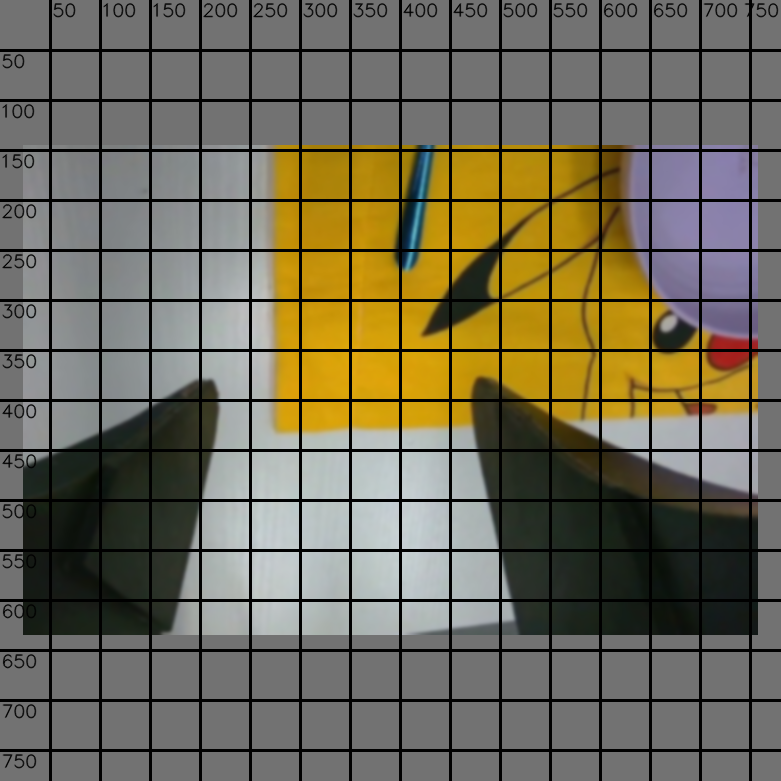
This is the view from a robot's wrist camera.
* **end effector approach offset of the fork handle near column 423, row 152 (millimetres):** 119
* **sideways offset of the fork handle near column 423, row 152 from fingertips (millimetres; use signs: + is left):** -34
